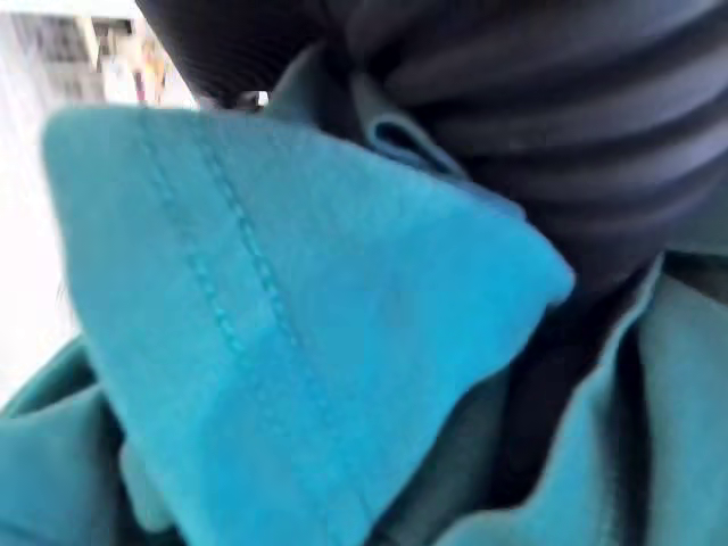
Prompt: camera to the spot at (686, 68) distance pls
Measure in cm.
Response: Maybe 5.6 centimetres.

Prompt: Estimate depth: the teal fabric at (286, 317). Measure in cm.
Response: It's about 6.1 centimetres away.

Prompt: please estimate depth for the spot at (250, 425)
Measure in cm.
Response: Somewhere near 6.3 centimetres.

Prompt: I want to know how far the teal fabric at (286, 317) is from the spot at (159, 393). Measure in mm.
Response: Somewhere around 22 millimetres.

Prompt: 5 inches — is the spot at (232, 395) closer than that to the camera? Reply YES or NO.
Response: YES

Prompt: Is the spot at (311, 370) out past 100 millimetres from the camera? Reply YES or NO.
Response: NO

